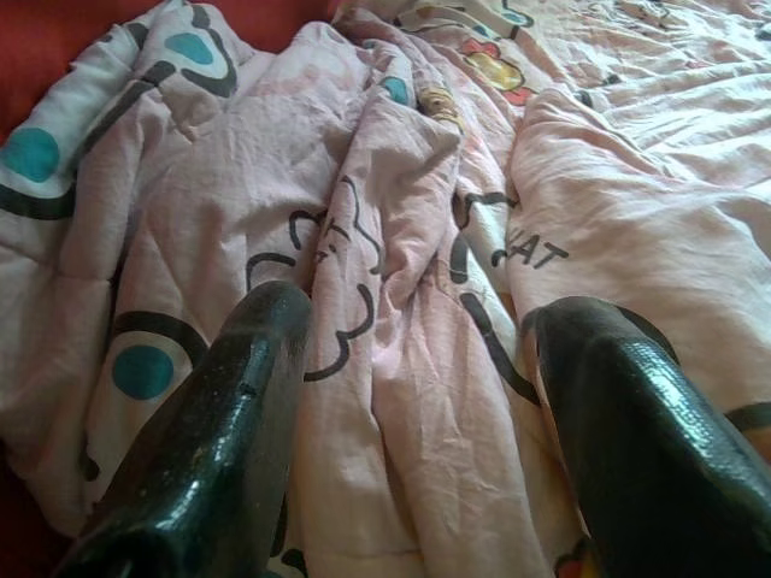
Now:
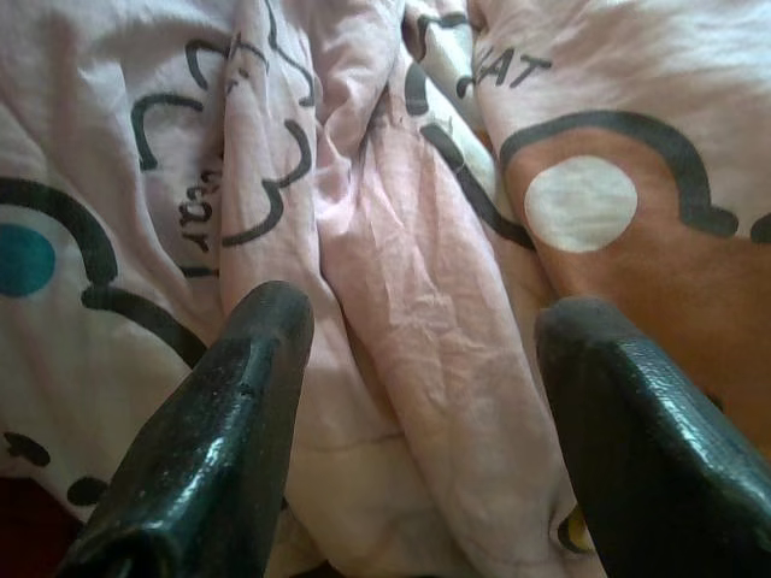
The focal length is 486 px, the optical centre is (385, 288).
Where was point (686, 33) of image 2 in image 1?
[670, 255]
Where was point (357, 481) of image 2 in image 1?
out of view
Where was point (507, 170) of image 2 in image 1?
[526, 338]
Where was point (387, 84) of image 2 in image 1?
[436, 251]
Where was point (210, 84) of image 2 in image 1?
[302, 245]
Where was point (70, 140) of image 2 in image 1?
[203, 289]
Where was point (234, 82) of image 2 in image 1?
[324, 254]
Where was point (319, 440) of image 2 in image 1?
[351, 548]
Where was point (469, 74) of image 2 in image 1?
[502, 247]
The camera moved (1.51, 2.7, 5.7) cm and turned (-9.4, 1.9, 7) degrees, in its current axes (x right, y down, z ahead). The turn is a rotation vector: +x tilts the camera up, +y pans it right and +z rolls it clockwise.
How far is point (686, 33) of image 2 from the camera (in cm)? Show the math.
In image 1: (670, 255)
Lens distortion: small
With the camera's turn undone = (670, 255) rotated by (9.4, -1.9, -7) degrees = (646, 140)
Shift in y = 140 - 33 = 107 px
Pixels from centre = 140 - 288 = -148 px
Depth = (focal length * move down - pixels from centre * move ahead) / shift = (486 * 2.7 - (-148) * 5.7) / 107 = (1312.2 - (-843.6)) / 107 = 2155.8 / 107 = 20.1 cm
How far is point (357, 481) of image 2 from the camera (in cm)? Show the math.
In image 1: out of view, so can't triangulate
Estimated depth: about 19.8 cm
